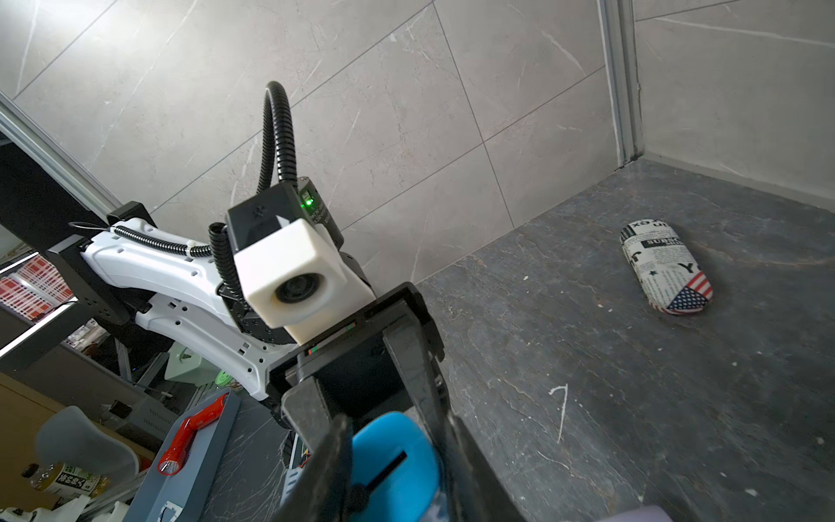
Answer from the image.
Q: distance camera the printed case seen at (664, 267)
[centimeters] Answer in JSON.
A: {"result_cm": 37.0}
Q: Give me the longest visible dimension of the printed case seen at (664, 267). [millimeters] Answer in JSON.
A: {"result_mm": 149}
